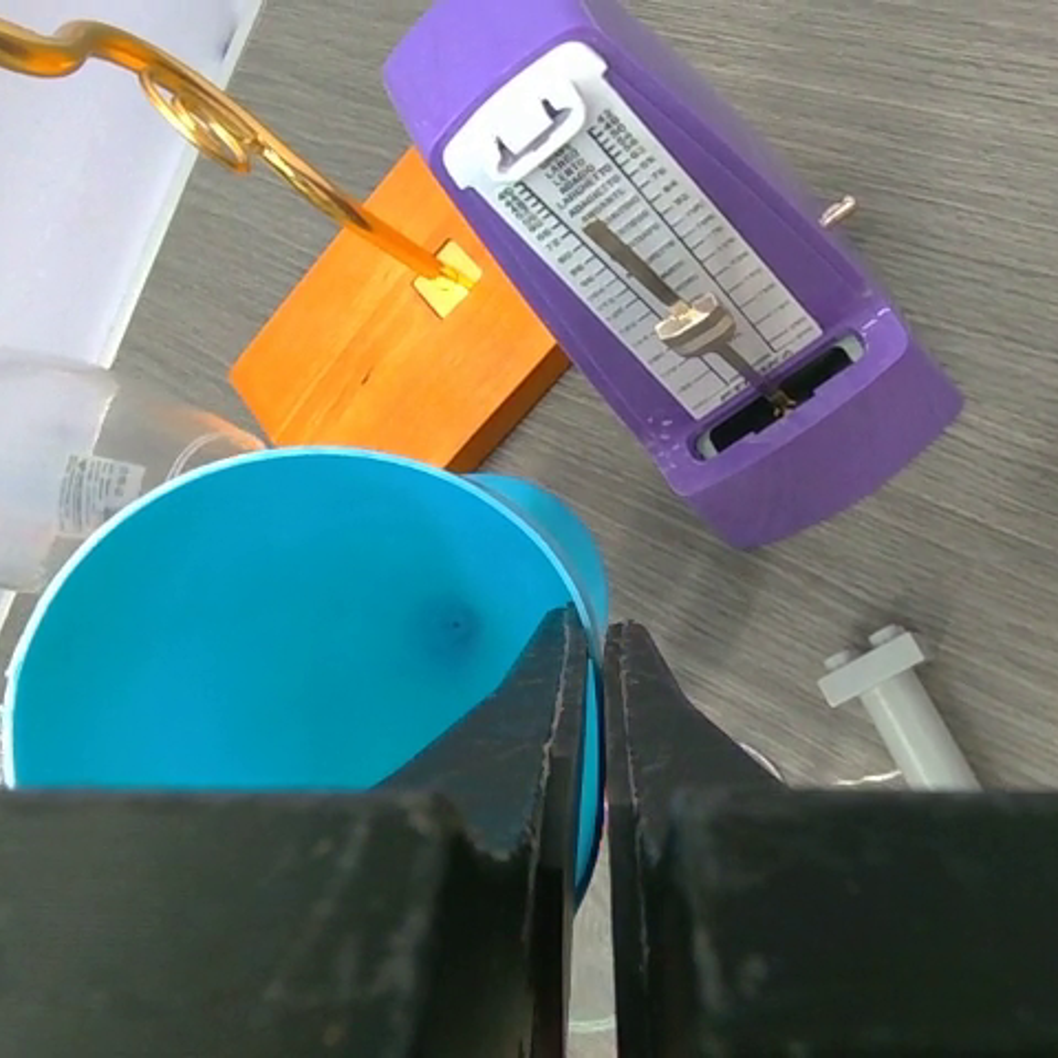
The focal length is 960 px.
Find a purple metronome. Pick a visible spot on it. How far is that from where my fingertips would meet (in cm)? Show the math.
Where the fingertips would meet: at (593, 640), depth ≈ 14.9 cm
Purple metronome: at (721, 318), depth ≈ 20.8 cm
Ahead = object depth - fingertip depth = 20.8 - 14.9 = 5.9 cm
Right of the fingertips ≈ 2.7 cm
Down from the fingertips ≈ -6.3 cm
Distance = √(ahead² + right² + down²) = √(5.9² + 2.7² + (-6.3)²) = 9.0 cm
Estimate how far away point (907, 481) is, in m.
0.321
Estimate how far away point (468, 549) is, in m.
0.169
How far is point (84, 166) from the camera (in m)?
0.519
